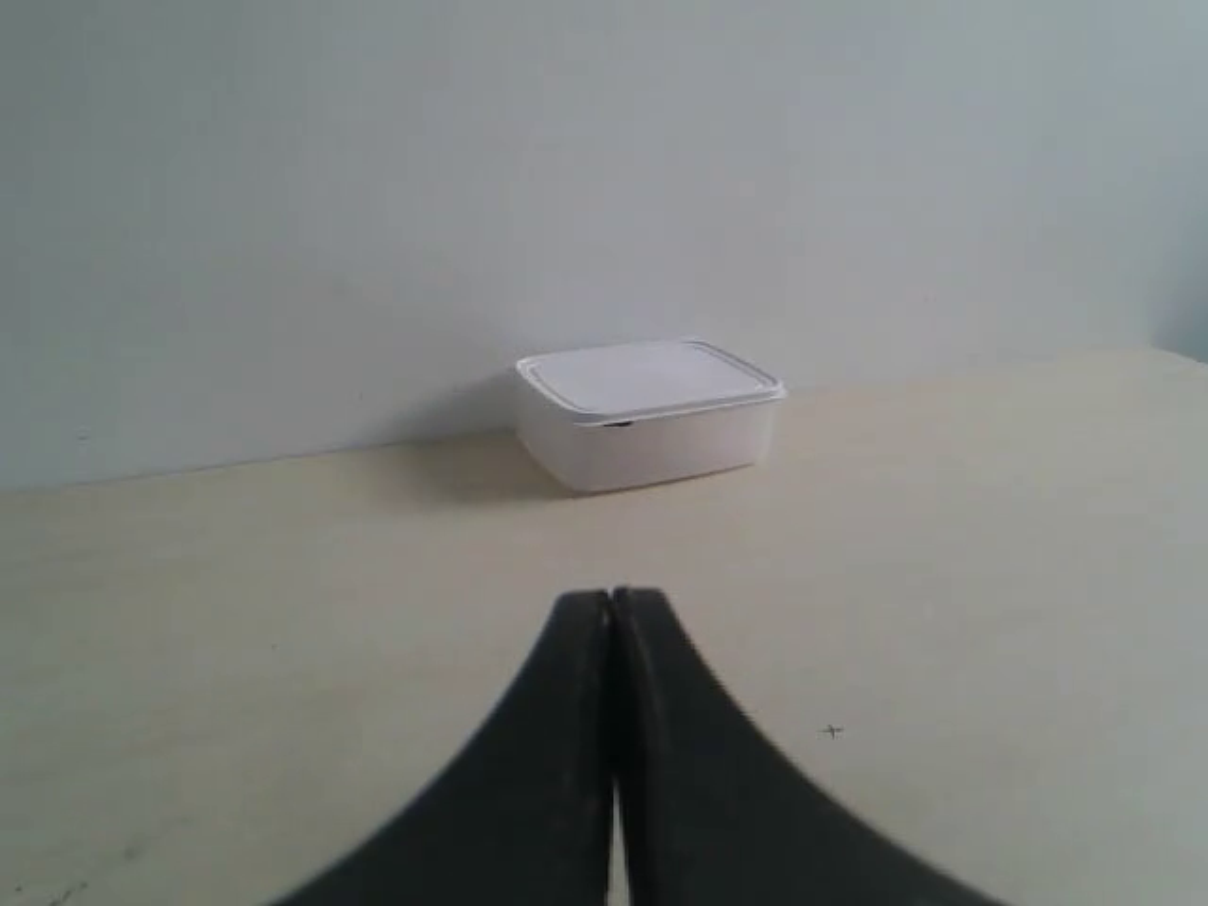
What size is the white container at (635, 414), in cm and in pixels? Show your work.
Actual size ≈ 20.0 cm
Edge pixels: (517, 429), (783, 397)
Size in pixels = √((783 - 517)² + (429 - 397)²) = 268 px
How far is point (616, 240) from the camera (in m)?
0.703
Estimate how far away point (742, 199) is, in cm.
72.9
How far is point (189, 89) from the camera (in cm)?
54.8
